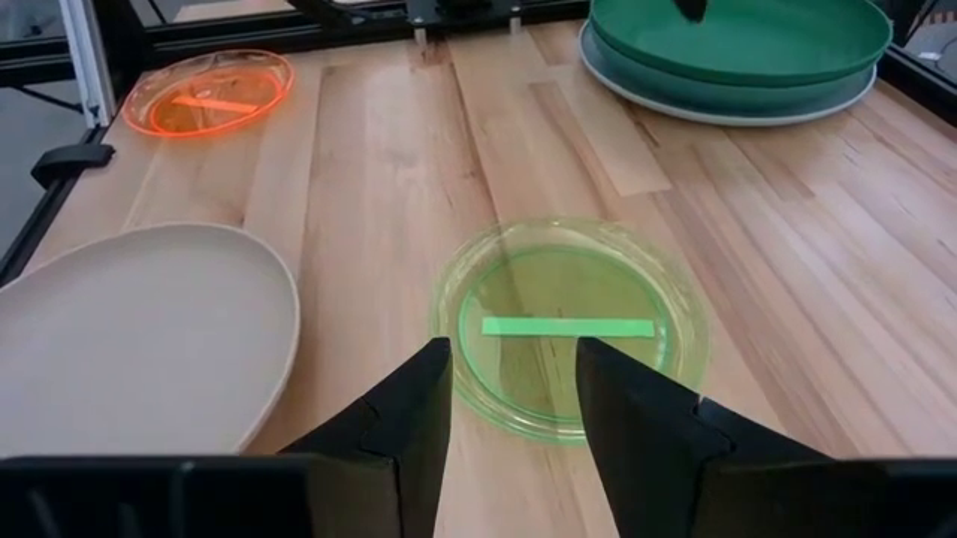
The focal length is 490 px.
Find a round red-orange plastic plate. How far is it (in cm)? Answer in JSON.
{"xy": [204, 96], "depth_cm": 46.6}
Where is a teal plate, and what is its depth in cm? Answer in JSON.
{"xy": [775, 44], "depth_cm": 46.1}
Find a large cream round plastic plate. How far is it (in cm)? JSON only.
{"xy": [151, 322], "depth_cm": 29.3}
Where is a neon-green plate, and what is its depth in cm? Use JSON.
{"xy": [554, 281], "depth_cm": 30.1}
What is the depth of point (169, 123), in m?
0.441
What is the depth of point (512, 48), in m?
0.506
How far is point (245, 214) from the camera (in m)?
0.356
